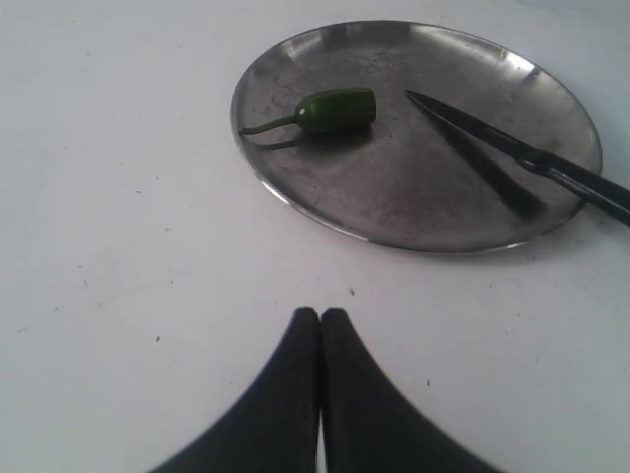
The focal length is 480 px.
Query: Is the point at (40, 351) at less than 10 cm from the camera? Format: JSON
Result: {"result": false}
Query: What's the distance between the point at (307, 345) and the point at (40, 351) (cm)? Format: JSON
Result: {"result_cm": 17.2}
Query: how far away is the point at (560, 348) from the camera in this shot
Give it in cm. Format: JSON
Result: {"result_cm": 23.5}
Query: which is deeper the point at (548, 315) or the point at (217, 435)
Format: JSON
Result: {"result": "point at (548, 315)"}
